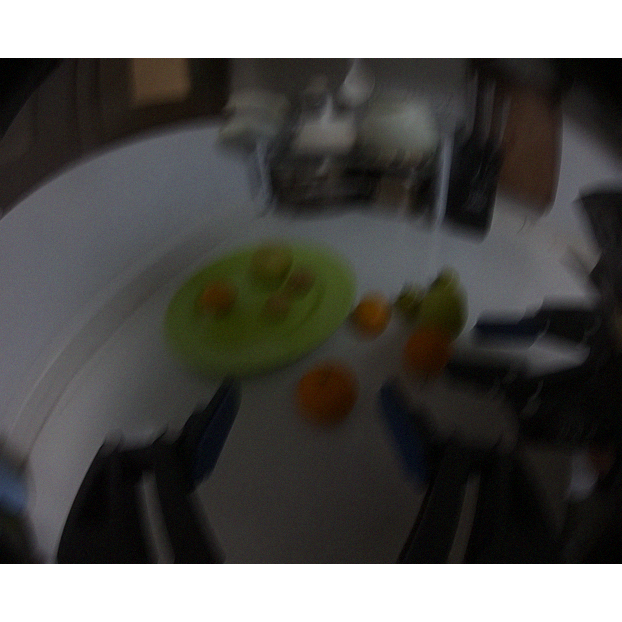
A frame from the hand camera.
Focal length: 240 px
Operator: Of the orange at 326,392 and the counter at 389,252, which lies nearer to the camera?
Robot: the orange
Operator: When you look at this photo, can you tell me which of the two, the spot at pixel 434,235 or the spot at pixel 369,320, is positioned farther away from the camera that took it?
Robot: the spot at pixel 434,235
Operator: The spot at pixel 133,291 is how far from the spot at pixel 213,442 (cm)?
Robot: 32.7 cm
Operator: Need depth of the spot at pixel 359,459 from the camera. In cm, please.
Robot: 14.1 cm
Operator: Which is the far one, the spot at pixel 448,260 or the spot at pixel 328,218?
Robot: the spot at pixel 328,218
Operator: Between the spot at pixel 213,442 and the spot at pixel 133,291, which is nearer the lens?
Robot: the spot at pixel 213,442
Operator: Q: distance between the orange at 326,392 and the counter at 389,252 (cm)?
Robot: 26.5 cm
